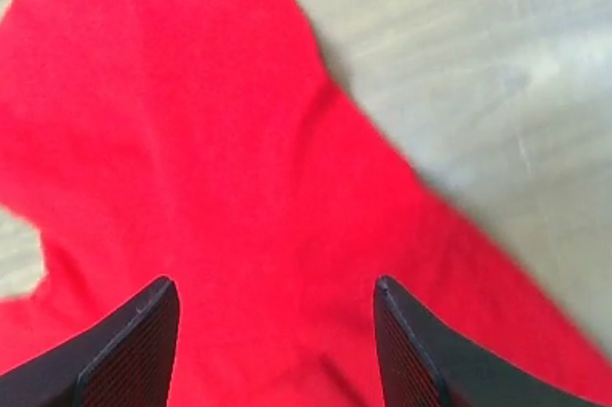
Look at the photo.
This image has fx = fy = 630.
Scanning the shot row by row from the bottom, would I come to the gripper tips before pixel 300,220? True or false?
true
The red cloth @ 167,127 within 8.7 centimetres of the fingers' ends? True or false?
false
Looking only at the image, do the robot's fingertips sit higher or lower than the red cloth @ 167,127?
lower
